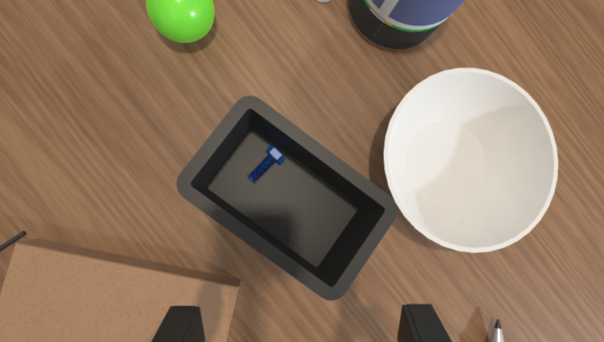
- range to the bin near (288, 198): 24 cm.
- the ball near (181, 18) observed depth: 21 cm.
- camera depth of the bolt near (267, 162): 23 cm.
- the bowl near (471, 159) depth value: 26 cm.
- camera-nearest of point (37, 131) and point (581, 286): Point (37, 131).
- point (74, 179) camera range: 23 cm.
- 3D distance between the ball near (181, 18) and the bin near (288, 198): 14 cm.
